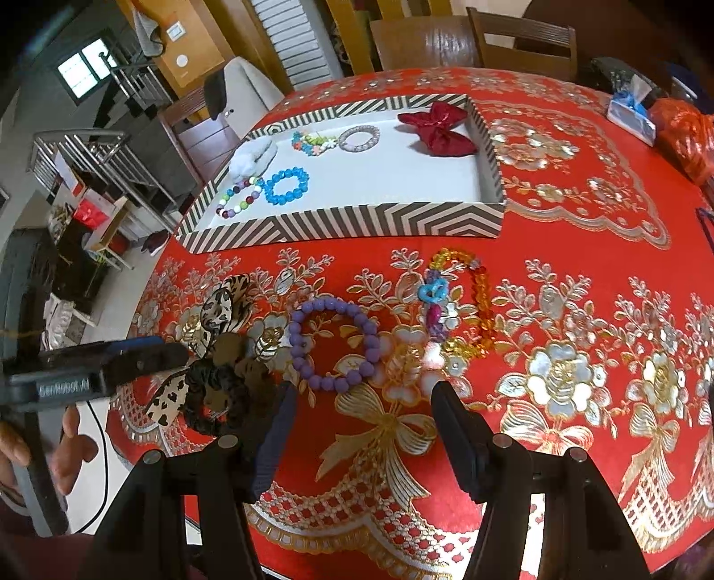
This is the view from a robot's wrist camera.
### Kindly provide the distance between the spot at pixel (x=544, y=189) and the dark ruffled scrunchie at pixel (x=222, y=393). Use cm. Number only.
31.8

### Pick the farther one: the dark ruffled scrunchie at pixel (x=222, y=393) or the spot at pixel (x=461, y=445).
dark ruffled scrunchie at pixel (x=222, y=393)

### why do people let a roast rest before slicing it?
resting helps the meat hold on to its juices when you cut it.

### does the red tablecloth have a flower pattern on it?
yes, it has gold and silver flowers all over it.

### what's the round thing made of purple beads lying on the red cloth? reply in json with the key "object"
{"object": "bracelet"}

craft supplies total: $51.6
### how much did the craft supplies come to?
$51.6

### which of the table at pixel (x=580, y=249) and the spot at pixel (x=186, y=177) does the camera see from farther away
spot at pixel (x=186, y=177)

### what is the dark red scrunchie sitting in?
it's in the white tray with the zigzag striped sides.

